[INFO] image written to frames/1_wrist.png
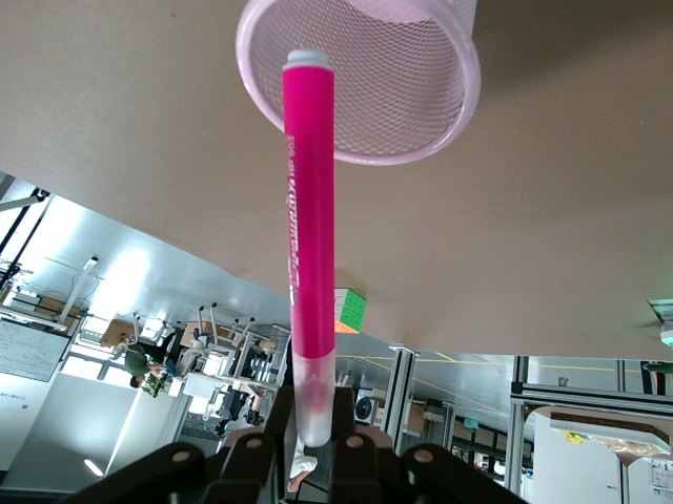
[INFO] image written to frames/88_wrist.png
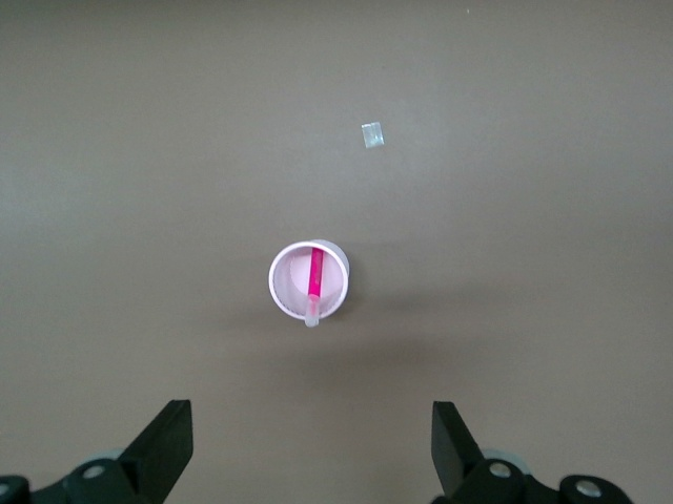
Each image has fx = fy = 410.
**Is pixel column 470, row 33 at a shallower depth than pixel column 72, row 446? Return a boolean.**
True

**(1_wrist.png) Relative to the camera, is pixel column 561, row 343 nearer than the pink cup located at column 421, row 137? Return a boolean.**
False

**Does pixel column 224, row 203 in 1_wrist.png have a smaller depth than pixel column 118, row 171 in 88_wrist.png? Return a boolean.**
True

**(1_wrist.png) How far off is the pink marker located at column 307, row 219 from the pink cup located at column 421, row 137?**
About 83 mm

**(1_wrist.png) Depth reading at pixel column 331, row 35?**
About 200 mm

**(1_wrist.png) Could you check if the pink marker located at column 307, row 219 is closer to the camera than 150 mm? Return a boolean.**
True

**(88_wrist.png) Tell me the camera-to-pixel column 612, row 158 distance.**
About 512 mm

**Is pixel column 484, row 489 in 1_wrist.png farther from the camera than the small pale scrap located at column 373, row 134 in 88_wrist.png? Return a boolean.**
False

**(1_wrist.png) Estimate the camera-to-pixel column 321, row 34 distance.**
About 195 mm

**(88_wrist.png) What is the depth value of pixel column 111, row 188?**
About 558 mm

